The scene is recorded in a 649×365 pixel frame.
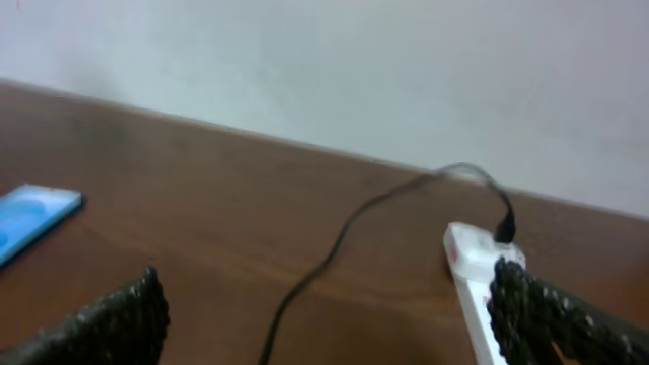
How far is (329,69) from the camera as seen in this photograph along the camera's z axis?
570mm

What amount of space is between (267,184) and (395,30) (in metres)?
0.321

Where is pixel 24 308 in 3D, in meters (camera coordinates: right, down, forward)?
(-0.240, 0.104, 0.265)

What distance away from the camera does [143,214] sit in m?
0.389

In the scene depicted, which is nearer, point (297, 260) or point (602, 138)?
point (297, 260)

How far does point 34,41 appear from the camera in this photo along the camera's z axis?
631 millimetres

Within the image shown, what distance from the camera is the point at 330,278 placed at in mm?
344

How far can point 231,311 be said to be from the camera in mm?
291

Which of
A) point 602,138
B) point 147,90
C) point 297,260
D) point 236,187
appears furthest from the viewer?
point 147,90

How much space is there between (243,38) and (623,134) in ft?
2.155

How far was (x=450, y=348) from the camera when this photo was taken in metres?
0.290

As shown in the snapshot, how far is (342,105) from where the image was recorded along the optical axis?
0.595 m

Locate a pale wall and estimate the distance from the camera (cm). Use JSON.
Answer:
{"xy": [325, 61], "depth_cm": 56.5}

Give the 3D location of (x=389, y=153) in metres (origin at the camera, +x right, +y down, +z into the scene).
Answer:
(0.129, -0.052, 0.621)

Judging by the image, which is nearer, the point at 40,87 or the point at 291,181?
the point at 291,181

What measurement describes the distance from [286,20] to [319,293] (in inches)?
17.37

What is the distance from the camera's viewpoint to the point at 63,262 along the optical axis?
311mm

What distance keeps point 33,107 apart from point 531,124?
896 millimetres
